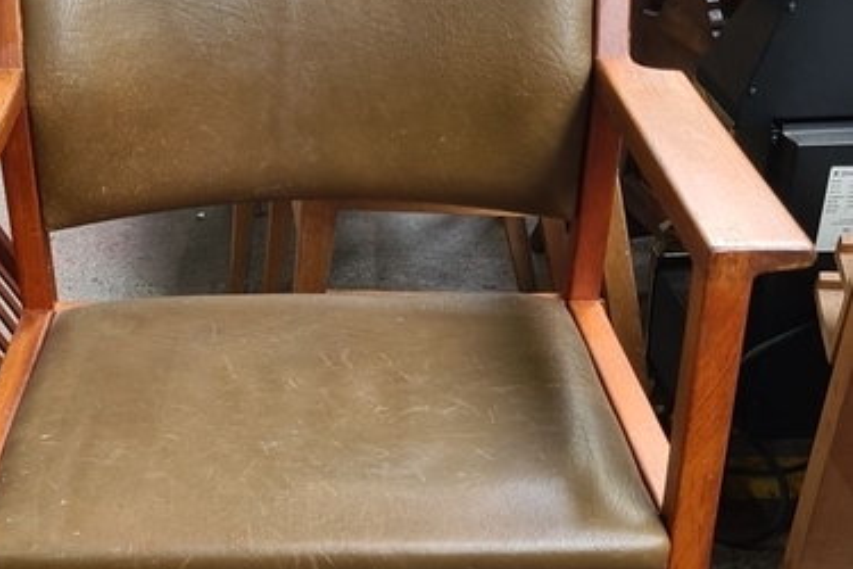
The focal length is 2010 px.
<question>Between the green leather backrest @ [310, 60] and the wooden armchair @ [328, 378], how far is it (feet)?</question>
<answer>It's about 0.9 ft.</answer>
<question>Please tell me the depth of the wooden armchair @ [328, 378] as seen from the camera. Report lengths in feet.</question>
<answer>Around 5.1 ft.</answer>
